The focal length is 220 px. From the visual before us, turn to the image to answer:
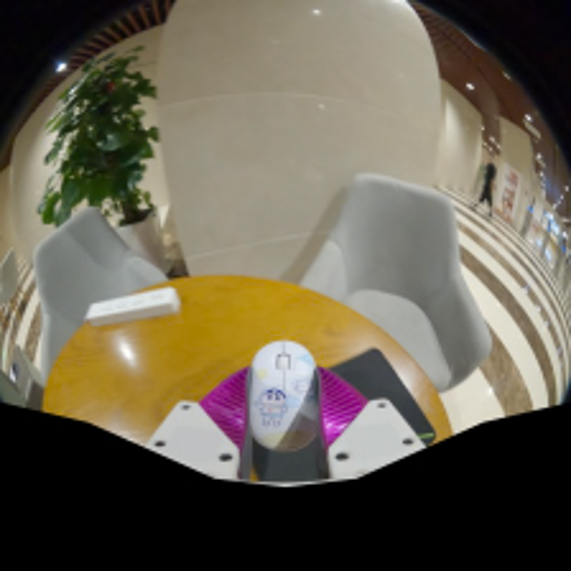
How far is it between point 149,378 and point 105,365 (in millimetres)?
114

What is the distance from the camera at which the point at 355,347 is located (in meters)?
0.340

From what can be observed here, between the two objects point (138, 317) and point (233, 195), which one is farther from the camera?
point (233, 195)

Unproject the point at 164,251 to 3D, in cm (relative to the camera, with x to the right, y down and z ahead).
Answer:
(-106.9, -29.6, 174.5)

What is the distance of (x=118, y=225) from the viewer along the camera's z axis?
128.0cm

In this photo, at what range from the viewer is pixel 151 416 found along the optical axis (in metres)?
0.238

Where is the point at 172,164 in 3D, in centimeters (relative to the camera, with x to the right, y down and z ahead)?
(-38.2, -40.4, 59.6)

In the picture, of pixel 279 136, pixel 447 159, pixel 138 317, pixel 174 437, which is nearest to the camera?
pixel 174 437

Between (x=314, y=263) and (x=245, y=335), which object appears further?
(x=314, y=263)

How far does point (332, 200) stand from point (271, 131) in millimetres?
404

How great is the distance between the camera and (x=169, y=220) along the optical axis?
2484 mm

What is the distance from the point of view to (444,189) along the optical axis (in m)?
4.119

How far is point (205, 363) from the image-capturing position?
318mm

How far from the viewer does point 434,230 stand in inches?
28.97

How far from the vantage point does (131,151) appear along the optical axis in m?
0.757

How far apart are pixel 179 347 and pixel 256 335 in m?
0.134

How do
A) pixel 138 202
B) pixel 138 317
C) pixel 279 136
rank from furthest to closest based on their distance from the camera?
pixel 138 202 → pixel 279 136 → pixel 138 317

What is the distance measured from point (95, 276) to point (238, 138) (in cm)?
85.2

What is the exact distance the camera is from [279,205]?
84.6 cm

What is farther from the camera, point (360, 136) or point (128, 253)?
point (128, 253)

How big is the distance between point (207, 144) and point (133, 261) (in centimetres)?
53.8

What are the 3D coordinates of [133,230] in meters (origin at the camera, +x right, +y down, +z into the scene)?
(-1.095, -0.389, 1.298)

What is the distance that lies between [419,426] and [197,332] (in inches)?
15.38
